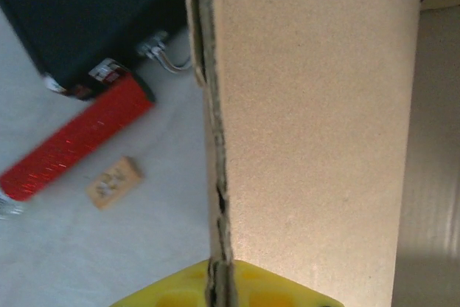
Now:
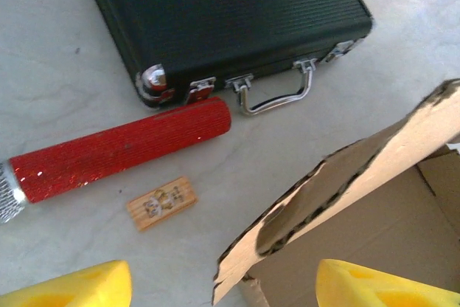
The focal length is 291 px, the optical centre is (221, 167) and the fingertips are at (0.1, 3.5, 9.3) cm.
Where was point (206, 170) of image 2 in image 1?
[150, 144]
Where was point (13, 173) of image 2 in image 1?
out of view
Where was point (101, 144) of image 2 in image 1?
[41, 152]
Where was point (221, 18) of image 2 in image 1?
out of view
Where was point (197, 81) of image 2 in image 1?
[92, 70]
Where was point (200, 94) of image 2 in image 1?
[110, 78]
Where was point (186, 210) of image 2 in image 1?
[137, 185]
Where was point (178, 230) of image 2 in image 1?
[133, 202]
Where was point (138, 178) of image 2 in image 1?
[95, 163]
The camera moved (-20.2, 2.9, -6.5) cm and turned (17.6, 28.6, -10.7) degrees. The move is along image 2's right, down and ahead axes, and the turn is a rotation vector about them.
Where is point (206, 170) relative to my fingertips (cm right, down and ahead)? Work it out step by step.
In image 1: (150, 144)
Lens distortion: small
Without the rotation = (150, 144) rotated by (-17.6, -28.6, 10.7) degrees = (-49, 209)
Parallax in x = -49 − 206 = -255 px
Pixels from centre = -49 − 221 = -270 px
Depth = (focal length × move right − pixels from centre × move ahead) ÷ parallax = (291 × (-20.2) − (-270) × (-6.5)) ÷ (-255) = (-5878.2 − 1755) ÷ (-255) = -7633.2 ÷ (-255) = 29.9 cm
Right of the camera = (x − centre x) × depth ÷ focal length = (206 − 221) × 29.9 ÷ 291 = -1.5 cm
Down from the camera = (y − centre y) × depth ÷ focal length = (170 − 167) × 29.9 ÷ 291 = 0.3 cm
From the fingertips = (right, down, depth) − fingertips = (-1.5, 0.3, 29.9) − (0.1, 3.5, 9.3) = (-1.6, -3.2, 20.6) cm
Between the fingers? no
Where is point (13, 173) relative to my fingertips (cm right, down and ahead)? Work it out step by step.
In image 1: out of view, so can't triangulate
Depth ≈ 20.4 cm
Right of the camera ≈ -14.8 cm
Down from the camera ≈ 0.4 cm
From the fingertips = (right, down, depth) − fingertips = (-14.8, 0.4, 20.4) − (0.1, 3.5, 9.3) = (-14.9, -3.1, 11.1) cm
Between the fingers? no
